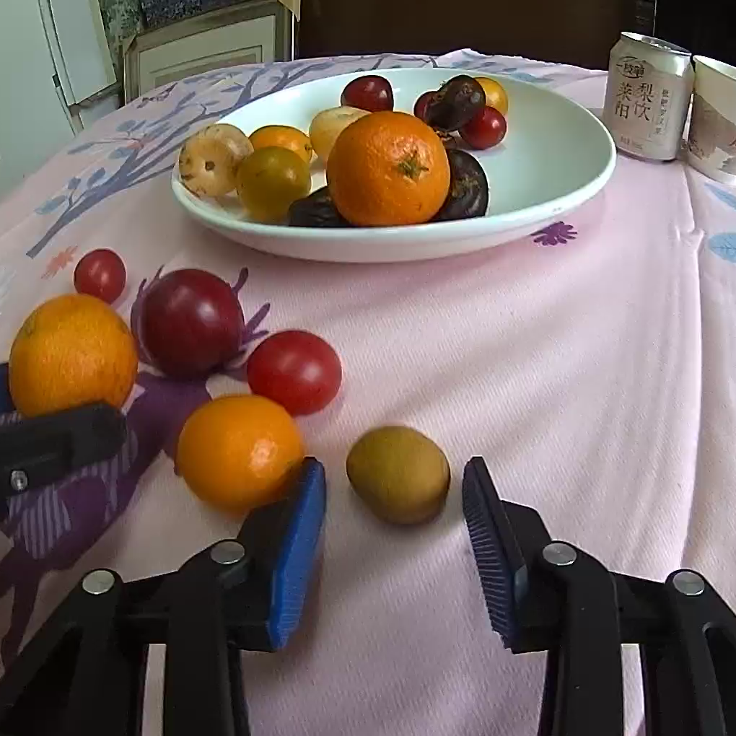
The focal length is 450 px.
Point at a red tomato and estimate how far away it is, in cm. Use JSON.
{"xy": [294, 369], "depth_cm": 13.0}
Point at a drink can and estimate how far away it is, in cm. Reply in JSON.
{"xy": [651, 72], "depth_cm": 21.2}
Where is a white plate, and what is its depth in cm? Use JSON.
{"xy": [555, 160], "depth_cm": 23.2}
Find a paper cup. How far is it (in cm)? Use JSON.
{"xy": [735, 104], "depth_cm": 19.1}
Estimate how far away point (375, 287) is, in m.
0.184
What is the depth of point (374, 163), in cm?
13.6
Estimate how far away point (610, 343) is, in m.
0.158
